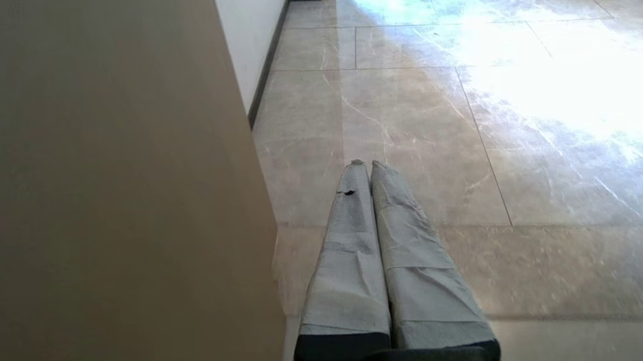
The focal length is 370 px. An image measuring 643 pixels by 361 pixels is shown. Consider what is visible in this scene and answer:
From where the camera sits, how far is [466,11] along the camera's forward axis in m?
1.867

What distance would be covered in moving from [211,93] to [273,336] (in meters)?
0.461

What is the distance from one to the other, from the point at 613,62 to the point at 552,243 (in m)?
1.033

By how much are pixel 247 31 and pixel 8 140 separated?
1240 mm

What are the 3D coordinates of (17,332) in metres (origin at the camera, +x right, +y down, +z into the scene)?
(-0.148, 0.075, 0.184)

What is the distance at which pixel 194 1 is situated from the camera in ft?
1.450

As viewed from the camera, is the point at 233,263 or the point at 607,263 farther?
the point at 607,263

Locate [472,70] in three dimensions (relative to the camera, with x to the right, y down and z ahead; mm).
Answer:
(605, -439, 1470)

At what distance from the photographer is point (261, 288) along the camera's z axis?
2.033ft

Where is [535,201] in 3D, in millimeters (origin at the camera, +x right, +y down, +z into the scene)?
(580, 56, 979)

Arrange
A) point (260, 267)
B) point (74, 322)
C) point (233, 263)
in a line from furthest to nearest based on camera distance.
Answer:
1. point (260, 267)
2. point (233, 263)
3. point (74, 322)

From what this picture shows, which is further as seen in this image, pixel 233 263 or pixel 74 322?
pixel 233 263

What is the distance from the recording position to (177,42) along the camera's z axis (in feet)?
1.215

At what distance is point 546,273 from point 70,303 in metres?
0.916

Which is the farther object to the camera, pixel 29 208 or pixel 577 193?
pixel 577 193

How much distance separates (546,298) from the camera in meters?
0.784

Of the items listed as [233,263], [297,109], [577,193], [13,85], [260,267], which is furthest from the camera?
[297,109]

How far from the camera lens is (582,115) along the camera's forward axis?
3.998 feet

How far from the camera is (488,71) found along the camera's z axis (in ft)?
4.774

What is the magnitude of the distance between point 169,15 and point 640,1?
238.8 centimetres

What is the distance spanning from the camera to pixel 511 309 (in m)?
0.775

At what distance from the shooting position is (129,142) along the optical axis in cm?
28.1

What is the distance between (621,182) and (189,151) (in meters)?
1.157
